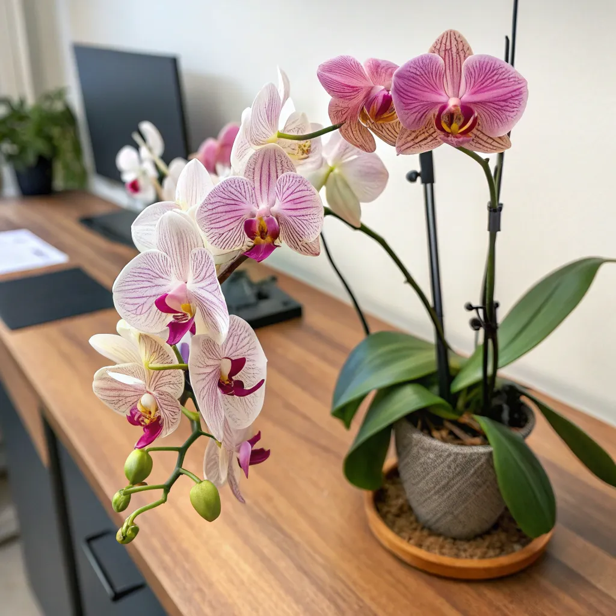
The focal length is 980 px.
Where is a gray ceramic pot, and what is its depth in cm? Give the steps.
Position in the image: (450, 481)
Endpoints: (394, 432), (496, 519)
Span in pixels = √((496 - 394)² + (519 - 432)²) = 134 px
Physical span ≈ 13.5 cm
Depth = focal length · physical span / span in pixels = 980 · 13.5 / 134 = 98.7 cm
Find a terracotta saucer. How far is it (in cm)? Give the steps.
Position in the image: (449, 561)
Endpoints: (371, 530), (523, 568)
Span in pixels = √((523 - 371)² + (568 - 530)²) = 157 px
Physical span ≈ 15.8 cm
Depth = focal length · physical span / span in pixels = 980 · 15.8 / 157 = 98.6 cm
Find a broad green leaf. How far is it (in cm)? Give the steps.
Position in the image: (535, 316)
Endpoints: (454, 391), (600, 258)
Span in pixels = √((600 - 454)² + (391 - 258)²) = 197 px
Physical span ≈ 20.1 cm
Depth = focal length · physical span / span in pixels = 980 · 20.1 / 197 = 100.0 cm
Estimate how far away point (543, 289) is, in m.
1.006
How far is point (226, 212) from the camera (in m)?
0.778
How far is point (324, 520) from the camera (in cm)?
105.9
